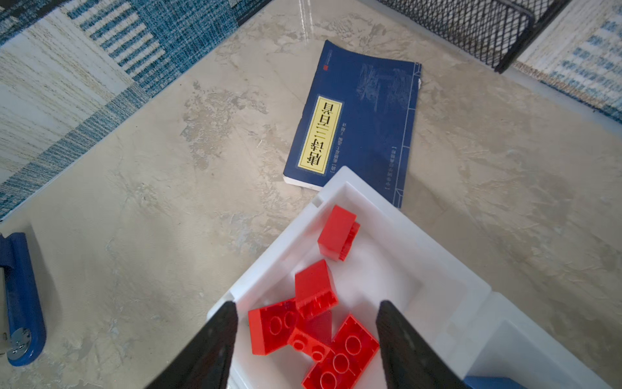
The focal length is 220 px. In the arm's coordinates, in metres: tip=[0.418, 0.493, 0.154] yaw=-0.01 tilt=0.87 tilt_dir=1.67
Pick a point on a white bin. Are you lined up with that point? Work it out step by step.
White bin: pixel (282, 244)
Spot straight below the gripper: (320, 302)
Error right in the image ~ -0.023 m
Error up in the image ~ 0.039 m
Image right, in the arm's axes = (cos(yaw), sin(yaw)) = (cos(-0.01), sin(-0.01)) = (1.000, -0.010)
Image up, in the arm's axes = (-sin(yaw), cos(yaw)) = (0.010, 1.000)
Move = error right * image right + error up * image up = -0.023 * (1.000, -0.010) + 0.039 * (0.010, 1.000) = (-0.023, 0.039) m
Goal = tip + move = (0.418, 0.493) + (-0.023, 0.039) = (0.395, 0.532) m
Distance to move = sqrt((-0.023)**2 + 0.039**2) = 0.045 m
Lined up (within 0.02 m)? 0.045 >= 0.02, so no
